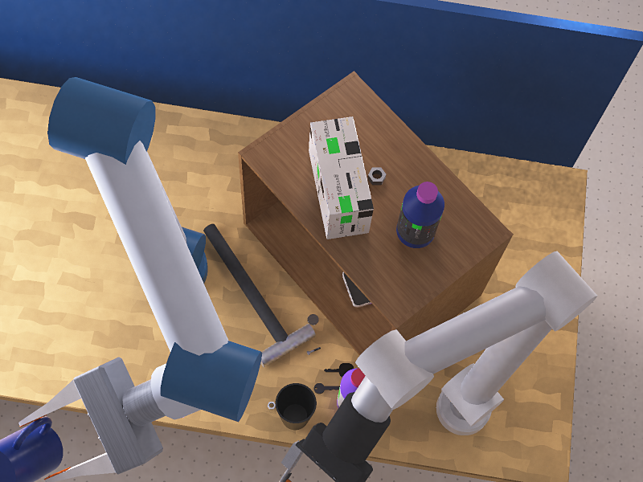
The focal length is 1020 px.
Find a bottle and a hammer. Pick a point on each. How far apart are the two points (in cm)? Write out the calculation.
Bottle: at (419, 215), depth ≈ 152.5 cm
Hammer: at (259, 303), depth ≈ 185.2 cm
Gap across the image ≈ 30.2 cm
Depth gap = 185.2 - 152.5 = 32.7 cm
Total distance = √(gap across the image² + depth gap²) = √(30.2² + 32.7²) = 44.5 cm
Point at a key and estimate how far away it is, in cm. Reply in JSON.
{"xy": [341, 369], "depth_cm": 183.1}
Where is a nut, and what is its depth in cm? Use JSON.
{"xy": [377, 171], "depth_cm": 166.5}
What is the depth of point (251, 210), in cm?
189.4
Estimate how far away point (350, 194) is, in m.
1.551
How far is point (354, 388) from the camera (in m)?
1.671
